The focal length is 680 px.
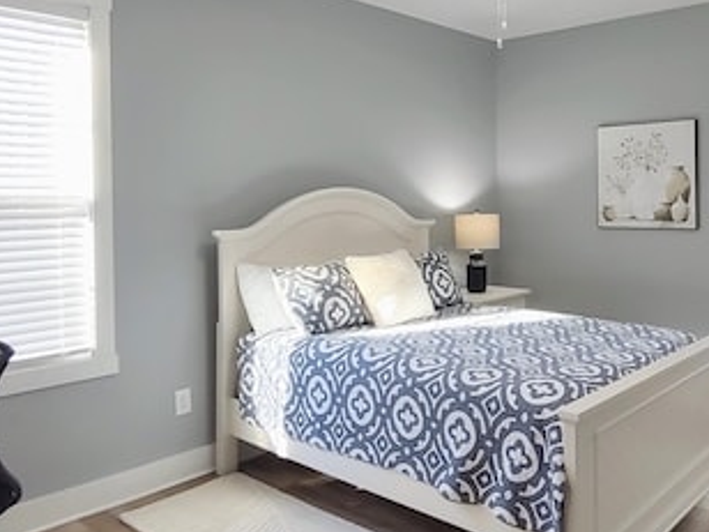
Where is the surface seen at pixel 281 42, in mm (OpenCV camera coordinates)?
(-389, -1274, 3913)

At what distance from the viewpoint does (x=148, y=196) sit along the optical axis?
11.4 ft

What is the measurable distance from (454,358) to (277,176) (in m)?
1.70

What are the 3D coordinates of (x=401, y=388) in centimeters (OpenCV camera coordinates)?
(20, 46, 267)

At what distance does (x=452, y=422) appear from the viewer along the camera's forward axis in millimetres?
2450

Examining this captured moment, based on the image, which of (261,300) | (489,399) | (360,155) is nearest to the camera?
(489,399)

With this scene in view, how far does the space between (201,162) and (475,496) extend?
2.17 metres

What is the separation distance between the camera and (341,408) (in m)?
2.94

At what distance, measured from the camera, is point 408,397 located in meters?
2.63

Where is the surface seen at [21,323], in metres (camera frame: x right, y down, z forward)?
(-1.36, 0.22, 3.18)

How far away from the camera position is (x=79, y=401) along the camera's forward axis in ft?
10.9

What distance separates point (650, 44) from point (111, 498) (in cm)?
402

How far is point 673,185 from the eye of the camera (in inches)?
164

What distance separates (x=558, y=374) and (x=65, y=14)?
259cm

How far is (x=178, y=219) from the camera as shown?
3580 millimetres

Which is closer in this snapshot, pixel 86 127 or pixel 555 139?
pixel 86 127

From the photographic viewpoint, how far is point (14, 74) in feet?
10.1

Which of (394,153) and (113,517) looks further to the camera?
(394,153)

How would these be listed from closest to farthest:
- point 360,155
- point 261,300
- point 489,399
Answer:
1. point 489,399
2. point 261,300
3. point 360,155

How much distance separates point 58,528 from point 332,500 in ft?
3.73

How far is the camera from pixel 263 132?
3.88 meters

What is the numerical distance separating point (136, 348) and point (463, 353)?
1604 mm

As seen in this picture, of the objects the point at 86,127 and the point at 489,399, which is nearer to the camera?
the point at 489,399
